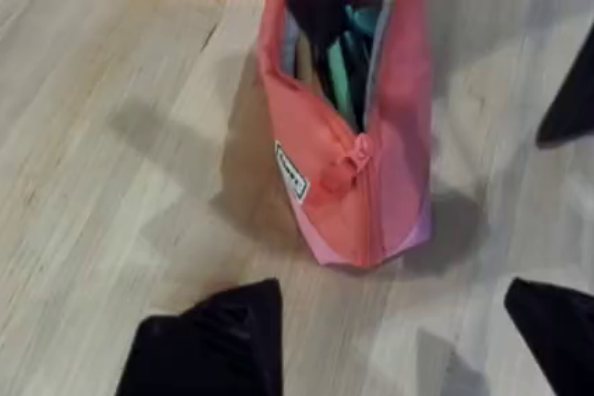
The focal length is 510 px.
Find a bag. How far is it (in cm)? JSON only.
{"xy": [357, 172], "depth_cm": 25.6}
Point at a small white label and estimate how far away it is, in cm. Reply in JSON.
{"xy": [298, 182], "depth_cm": 30.4}
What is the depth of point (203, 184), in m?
0.341
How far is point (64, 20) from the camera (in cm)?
38.2
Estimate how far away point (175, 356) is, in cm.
12.6
